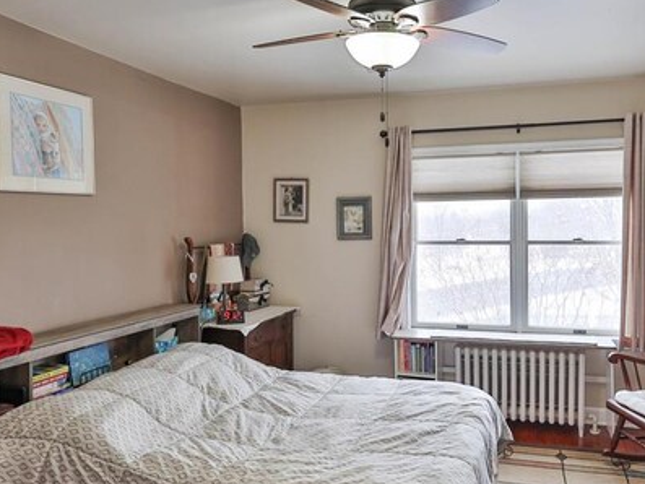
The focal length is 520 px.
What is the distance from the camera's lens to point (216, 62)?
3447mm

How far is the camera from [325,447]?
2.20m

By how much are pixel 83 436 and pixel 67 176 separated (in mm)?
1484

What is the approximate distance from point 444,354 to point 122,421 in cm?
257

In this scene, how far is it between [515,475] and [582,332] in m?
1.30

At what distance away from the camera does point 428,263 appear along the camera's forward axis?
4285 millimetres

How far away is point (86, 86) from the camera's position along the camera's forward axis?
320 cm

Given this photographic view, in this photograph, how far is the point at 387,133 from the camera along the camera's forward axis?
419cm

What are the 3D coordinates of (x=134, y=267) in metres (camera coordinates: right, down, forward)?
(-1.19, 0.16, 3.54)

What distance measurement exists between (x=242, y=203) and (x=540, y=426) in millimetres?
3051

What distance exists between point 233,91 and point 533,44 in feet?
7.59

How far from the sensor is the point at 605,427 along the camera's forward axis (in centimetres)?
365

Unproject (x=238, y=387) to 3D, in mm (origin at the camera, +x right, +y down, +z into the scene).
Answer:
(-434, 769, 2851)

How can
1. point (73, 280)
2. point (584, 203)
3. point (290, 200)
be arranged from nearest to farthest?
point (73, 280) → point (584, 203) → point (290, 200)

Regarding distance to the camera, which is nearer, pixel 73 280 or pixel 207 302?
pixel 73 280

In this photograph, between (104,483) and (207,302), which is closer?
(104,483)

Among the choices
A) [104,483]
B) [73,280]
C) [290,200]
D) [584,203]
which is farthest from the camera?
[290,200]

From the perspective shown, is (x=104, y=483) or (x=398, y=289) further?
(x=398, y=289)

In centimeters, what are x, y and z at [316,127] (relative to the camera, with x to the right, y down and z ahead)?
(-4, -97, 447)

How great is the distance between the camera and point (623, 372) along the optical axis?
3.32 metres

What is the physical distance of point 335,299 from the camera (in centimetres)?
447

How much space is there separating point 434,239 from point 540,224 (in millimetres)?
846

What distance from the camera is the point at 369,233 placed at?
433 cm
